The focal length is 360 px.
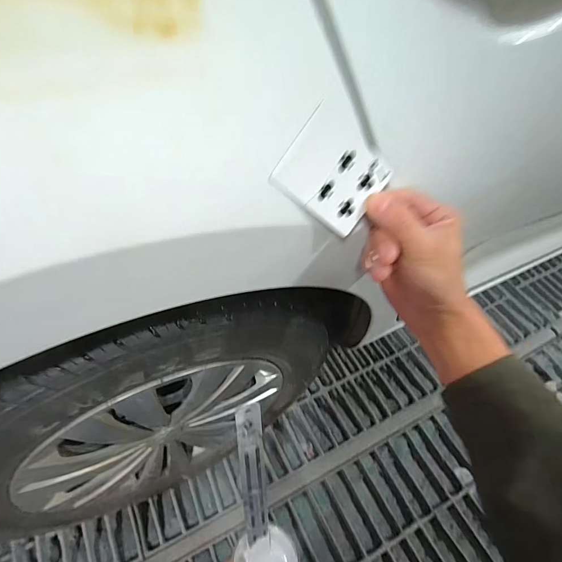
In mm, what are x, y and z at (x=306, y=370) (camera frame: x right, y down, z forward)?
(39, 141, 580)

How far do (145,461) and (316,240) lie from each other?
494 mm

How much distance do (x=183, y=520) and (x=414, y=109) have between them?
1.304m

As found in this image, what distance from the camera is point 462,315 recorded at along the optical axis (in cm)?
27.7

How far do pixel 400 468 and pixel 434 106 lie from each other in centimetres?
105.0

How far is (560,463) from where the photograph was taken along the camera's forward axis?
0.813 feet

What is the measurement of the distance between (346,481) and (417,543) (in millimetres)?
165

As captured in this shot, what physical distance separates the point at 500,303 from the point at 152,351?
3.547ft

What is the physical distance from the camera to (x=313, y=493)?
0.776m

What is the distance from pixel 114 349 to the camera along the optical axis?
1.058 ft

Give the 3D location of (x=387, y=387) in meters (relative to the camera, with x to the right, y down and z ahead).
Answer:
(0.264, 0.266, 0.925)

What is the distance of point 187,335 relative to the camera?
0.355 m

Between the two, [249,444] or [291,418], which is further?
[291,418]

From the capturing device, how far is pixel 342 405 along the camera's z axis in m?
0.890

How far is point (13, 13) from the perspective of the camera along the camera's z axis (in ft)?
0.412

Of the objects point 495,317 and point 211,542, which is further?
point 495,317

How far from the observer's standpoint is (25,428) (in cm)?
32.2

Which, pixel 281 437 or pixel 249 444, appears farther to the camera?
pixel 281 437

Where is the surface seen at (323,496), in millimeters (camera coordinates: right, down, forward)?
(87, 450, 773)

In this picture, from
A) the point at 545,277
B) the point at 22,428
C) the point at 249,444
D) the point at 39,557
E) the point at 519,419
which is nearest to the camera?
the point at 519,419

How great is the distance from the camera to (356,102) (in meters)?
0.221

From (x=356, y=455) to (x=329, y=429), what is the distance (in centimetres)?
7.7

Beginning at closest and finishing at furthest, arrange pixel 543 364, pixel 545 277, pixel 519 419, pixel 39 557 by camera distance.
1. pixel 519 419
2. pixel 39 557
3. pixel 543 364
4. pixel 545 277
